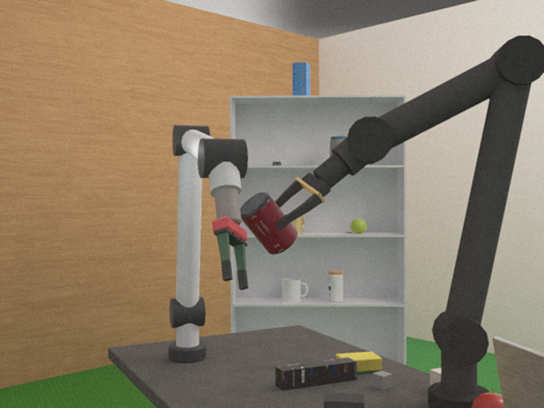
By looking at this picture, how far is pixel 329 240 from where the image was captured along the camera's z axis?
293.3 centimetres

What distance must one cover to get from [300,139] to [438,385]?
6.052ft

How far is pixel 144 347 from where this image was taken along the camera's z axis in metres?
1.67

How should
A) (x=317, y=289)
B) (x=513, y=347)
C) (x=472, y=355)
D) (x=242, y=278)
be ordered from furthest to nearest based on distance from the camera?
(x=317, y=289) > (x=472, y=355) > (x=242, y=278) > (x=513, y=347)

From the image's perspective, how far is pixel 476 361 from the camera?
3.753ft

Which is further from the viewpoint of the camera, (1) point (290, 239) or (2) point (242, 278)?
(1) point (290, 239)

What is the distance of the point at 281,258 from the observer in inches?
115.74

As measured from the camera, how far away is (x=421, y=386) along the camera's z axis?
1.33m

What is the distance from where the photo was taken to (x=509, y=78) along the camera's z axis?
1.13 m

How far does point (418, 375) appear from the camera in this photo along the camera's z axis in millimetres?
1404

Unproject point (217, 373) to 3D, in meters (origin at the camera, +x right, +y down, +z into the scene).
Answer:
(-0.127, 0.394, 1.425)

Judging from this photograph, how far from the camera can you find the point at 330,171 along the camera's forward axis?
3.986 feet

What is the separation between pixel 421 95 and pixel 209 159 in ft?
1.44

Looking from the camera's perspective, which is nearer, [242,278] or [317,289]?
[242,278]

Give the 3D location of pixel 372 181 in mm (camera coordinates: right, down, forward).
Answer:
(481, -108, 2923)

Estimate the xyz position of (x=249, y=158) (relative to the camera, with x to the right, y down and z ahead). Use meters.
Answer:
(-0.106, -0.219, 2.934)

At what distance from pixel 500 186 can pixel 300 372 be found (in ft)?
1.85

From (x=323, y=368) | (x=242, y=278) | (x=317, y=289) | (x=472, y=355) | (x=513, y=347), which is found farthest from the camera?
(x=317, y=289)

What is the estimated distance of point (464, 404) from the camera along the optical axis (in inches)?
44.80

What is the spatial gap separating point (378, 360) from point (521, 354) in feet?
1.90

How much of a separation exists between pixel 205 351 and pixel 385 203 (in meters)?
1.59

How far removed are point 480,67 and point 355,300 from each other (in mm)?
1850
